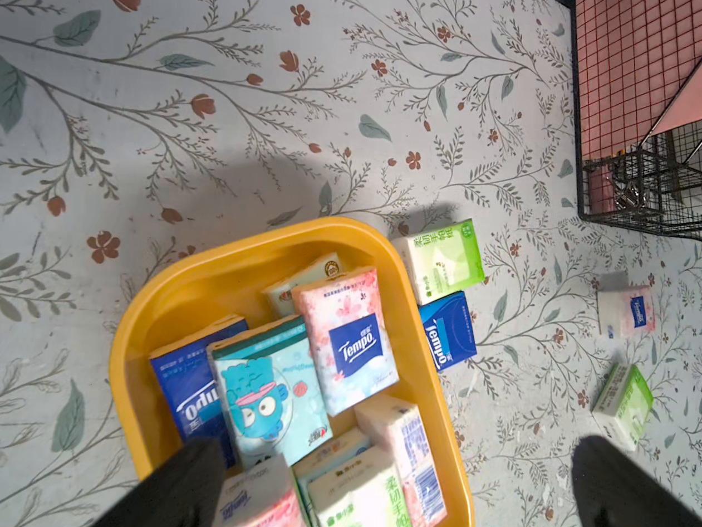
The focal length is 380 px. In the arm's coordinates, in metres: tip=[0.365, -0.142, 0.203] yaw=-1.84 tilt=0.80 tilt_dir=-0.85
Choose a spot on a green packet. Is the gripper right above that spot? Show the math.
Green packet: pixel (356, 498)
Where the gripper would land: (278, 381)
Error right in the image ~ 0.048 m
Error up in the image ~ -0.064 m
Image right, in the arm's axes = (cos(yaw), sin(yaw)) = (cos(-1.84), sin(-1.84)) = (-0.266, -0.964)
Image up, in the arm's axes = (-sin(yaw), cos(yaw)) = (0.964, -0.266)
Move = error right * image right + error up * image up = 0.048 * (-0.266, -0.964) + (-0.064) * (0.964, -0.266) = (-0.074, -0.029) m
New position = tip + move = (0.365, -0.142) + (-0.074, -0.029) = (0.291, -0.171) m
Distance to move = sqrt((-0.074)**2 + (-0.029)**2) = 0.079 m
Lined up (within 0.02 m)? 0.079 >= 0.02, so no
